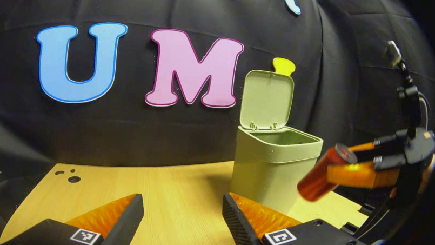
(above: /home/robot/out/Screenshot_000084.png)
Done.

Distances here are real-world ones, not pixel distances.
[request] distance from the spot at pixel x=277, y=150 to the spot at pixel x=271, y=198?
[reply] about 15.8 cm
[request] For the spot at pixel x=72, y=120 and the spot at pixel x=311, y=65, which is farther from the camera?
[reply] the spot at pixel x=311, y=65
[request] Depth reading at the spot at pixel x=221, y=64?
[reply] about 60.6 cm
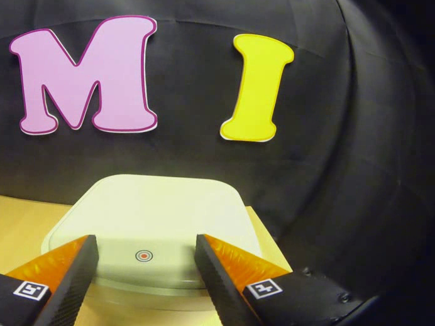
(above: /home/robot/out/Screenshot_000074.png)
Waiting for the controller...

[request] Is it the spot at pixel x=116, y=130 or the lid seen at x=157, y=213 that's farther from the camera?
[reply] the spot at pixel x=116, y=130
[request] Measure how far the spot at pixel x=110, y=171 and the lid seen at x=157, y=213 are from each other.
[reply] about 33.0 cm
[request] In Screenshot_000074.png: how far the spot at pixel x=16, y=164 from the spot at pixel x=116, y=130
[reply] about 34.5 cm
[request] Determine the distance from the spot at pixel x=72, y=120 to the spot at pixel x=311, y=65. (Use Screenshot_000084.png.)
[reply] about 117.2 cm
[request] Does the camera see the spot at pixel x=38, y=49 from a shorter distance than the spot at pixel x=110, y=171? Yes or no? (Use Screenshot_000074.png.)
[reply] yes
